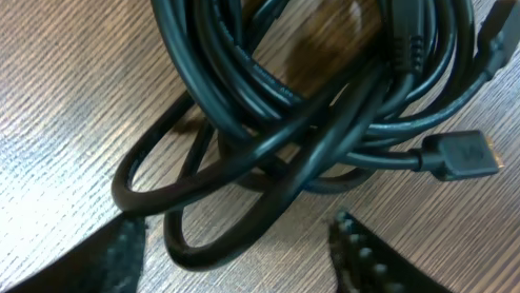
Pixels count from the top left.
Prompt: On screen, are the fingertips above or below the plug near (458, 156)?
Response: Below.

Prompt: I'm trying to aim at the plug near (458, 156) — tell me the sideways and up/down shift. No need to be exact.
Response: Right 6 centimetres, up 2 centimetres.

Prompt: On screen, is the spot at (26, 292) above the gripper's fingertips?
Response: No.

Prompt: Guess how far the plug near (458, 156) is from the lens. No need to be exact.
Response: Around 10 centimetres.

